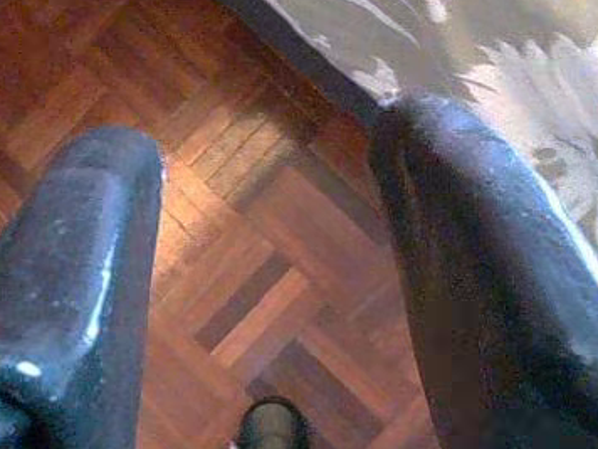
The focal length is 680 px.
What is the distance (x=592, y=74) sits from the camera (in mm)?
311

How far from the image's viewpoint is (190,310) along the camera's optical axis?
2.309 feet

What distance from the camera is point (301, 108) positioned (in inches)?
28.22

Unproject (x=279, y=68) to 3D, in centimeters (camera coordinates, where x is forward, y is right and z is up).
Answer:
(72.2, -2.2, 16.9)

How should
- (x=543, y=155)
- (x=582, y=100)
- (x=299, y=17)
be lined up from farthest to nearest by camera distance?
(x=299, y=17) > (x=543, y=155) > (x=582, y=100)

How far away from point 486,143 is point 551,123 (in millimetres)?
311

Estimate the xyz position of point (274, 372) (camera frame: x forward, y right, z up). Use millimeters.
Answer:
(695, -27, -152)

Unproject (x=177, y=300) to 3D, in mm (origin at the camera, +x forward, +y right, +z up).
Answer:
(705, -130, -80)

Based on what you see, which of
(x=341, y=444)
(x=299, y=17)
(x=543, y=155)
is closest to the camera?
(x=543, y=155)

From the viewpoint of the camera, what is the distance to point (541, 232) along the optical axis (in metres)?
0.064

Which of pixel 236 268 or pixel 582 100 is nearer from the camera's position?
pixel 582 100

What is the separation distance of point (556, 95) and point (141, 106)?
1.613ft

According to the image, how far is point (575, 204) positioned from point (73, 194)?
391 mm

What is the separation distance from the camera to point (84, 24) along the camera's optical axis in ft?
2.411

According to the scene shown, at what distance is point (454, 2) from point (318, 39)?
0.502ft

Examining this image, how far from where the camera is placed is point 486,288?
0.215ft

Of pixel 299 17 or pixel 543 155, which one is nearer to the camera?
pixel 543 155

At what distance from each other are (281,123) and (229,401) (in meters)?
0.296

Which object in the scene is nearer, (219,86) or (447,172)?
(447,172)

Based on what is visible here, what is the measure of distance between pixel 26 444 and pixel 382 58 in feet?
1.320

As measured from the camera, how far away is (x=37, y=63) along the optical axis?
0.735 metres

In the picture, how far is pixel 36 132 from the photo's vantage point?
0.727 meters

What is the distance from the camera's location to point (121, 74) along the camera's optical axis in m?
0.727
